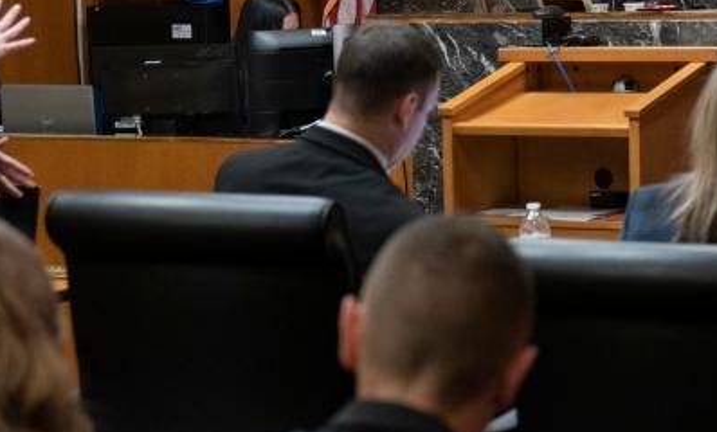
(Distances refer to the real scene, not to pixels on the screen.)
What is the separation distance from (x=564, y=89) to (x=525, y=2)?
3377 millimetres

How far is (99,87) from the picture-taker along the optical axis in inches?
302

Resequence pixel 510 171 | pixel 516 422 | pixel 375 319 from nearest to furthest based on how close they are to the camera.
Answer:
pixel 375 319 < pixel 516 422 < pixel 510 171

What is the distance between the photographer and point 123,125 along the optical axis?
7.70 m

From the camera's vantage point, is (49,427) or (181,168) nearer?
(49,427)

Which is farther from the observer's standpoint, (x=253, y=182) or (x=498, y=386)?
(x=253, y=182)

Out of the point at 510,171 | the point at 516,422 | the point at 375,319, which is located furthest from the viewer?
the point at 510,171

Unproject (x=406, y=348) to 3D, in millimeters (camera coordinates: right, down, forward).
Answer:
(45, 125, 2039)

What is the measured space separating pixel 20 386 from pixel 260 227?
125 centimetres

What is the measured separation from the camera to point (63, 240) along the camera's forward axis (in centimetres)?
362

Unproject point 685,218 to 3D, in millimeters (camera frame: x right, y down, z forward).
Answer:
(541, 5, 3531)

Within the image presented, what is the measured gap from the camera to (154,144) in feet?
24.1

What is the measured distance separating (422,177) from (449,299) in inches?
216

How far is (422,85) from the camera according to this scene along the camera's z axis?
3879 mm

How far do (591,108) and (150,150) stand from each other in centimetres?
157

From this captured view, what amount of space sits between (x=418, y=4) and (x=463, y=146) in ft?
12.8

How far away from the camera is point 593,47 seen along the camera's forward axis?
716 centimetres

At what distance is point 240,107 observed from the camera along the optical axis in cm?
744

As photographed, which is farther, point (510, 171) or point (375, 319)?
point (510, 171)

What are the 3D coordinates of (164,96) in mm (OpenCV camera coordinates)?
(-672, -417, 7523)

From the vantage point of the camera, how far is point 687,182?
3.60 metres

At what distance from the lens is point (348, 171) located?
12.4ft

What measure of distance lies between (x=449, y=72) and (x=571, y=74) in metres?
0.60
